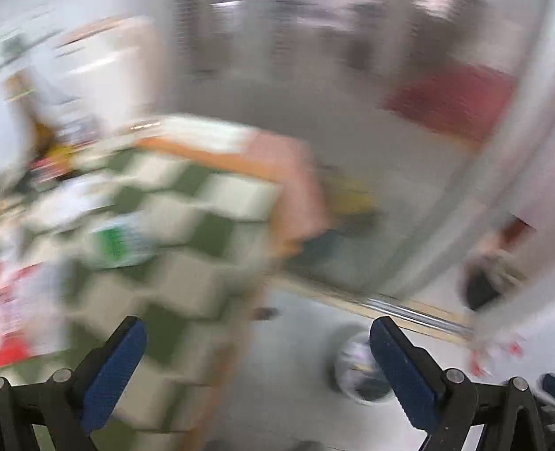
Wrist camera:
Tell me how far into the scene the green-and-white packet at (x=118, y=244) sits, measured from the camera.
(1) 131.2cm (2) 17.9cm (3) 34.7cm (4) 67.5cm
3

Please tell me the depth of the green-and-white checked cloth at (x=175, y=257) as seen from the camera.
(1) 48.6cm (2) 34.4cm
2

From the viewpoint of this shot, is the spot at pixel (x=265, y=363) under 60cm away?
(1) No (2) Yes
1

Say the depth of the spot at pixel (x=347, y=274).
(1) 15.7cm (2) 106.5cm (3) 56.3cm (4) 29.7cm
2

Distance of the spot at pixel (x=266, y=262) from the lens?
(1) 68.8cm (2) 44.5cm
2

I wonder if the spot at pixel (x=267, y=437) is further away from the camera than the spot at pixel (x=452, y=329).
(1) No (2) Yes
1

